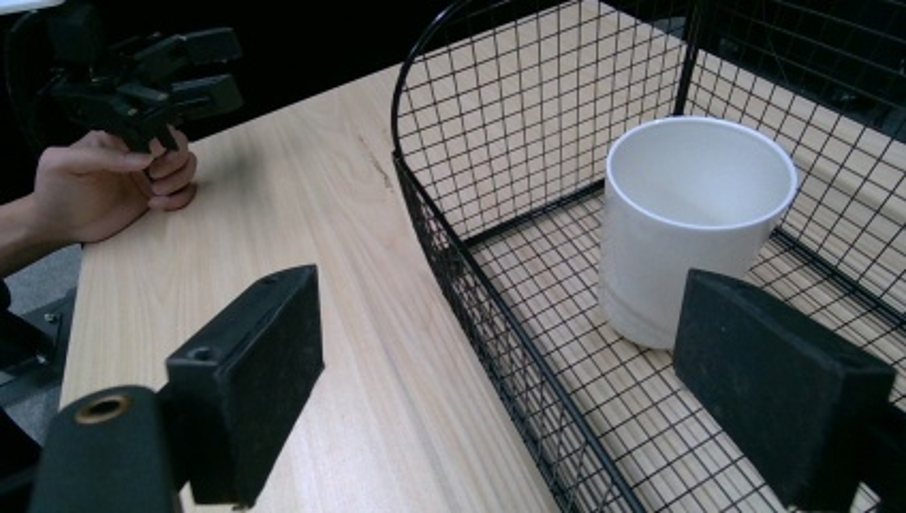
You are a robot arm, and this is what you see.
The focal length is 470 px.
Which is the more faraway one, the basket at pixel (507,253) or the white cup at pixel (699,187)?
The basket.
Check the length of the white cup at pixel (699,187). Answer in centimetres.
11.4 centimetres.
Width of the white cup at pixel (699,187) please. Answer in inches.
2.7 inches.
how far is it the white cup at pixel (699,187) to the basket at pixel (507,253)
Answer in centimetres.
12.8 centimetres.
